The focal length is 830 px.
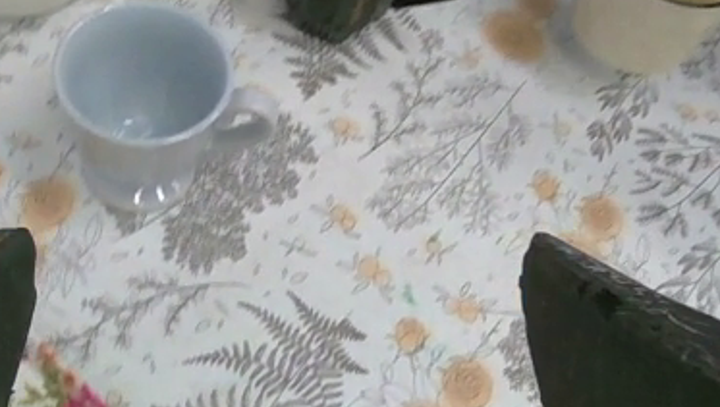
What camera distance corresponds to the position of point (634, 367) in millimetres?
105

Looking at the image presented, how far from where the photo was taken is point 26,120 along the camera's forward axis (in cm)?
46.6

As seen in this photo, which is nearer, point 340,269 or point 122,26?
point 122,26

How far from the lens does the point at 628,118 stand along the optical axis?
577 millimetres

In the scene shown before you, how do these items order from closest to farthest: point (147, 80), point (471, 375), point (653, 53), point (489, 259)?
point (147, 80)
point (471, 375)
point (489, 259)
point (653, 53)

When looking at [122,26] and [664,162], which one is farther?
[664,162]

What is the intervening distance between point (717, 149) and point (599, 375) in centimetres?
51.4

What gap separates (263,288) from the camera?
1.499 feet

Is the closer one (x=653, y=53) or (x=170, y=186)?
(x=170, y=186)

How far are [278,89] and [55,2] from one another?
0.148 m

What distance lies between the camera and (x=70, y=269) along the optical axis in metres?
0.435

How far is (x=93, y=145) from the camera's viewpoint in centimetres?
38.3

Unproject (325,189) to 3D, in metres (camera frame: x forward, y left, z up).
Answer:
(0.495, 0.022, 0.009)

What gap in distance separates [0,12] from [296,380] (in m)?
0.276

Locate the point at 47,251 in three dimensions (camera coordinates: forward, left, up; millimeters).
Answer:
(436, 169, -26)

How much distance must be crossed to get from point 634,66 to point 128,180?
337mm

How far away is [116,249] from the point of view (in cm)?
44.5

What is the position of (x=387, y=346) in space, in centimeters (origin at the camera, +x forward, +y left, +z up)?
(46.0, -1.3, -7.7)

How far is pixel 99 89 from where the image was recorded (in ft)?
1.365

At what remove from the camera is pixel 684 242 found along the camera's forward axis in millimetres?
541

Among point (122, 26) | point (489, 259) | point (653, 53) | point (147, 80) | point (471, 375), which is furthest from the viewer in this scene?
point (653, 53)

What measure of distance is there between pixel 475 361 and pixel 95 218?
22.4 centimetres

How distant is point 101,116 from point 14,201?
7.2 centimetres
